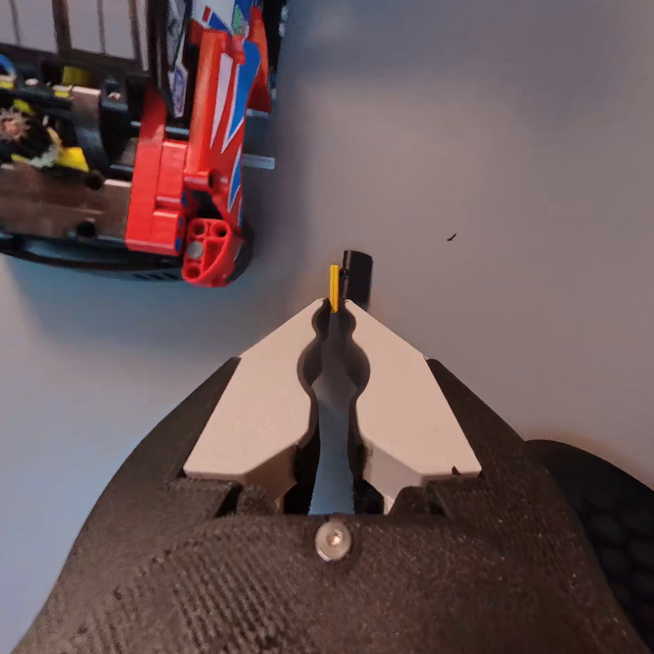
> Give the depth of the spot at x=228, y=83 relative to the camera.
approximately 0.111 m
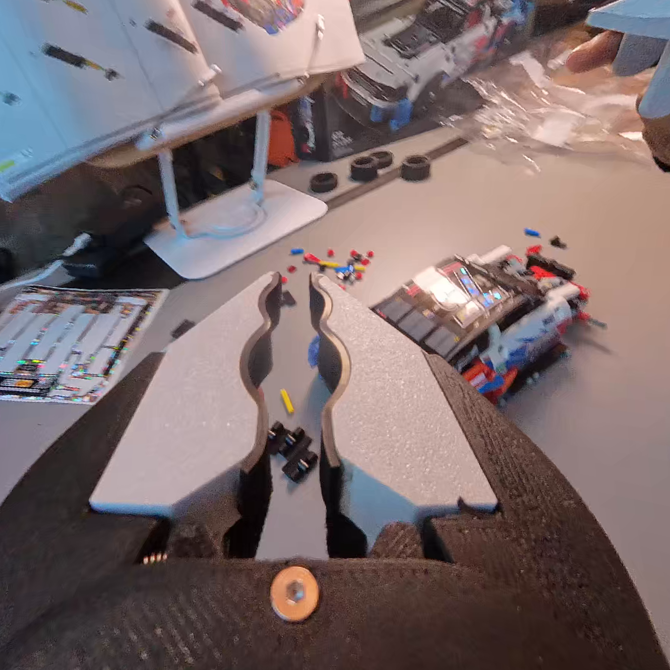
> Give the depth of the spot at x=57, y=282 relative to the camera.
approximately 0.487 m
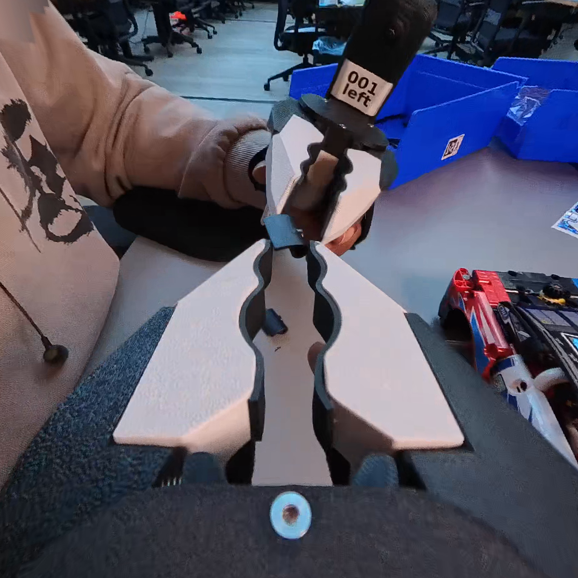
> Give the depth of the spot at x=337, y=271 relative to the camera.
approximately 0.112 m
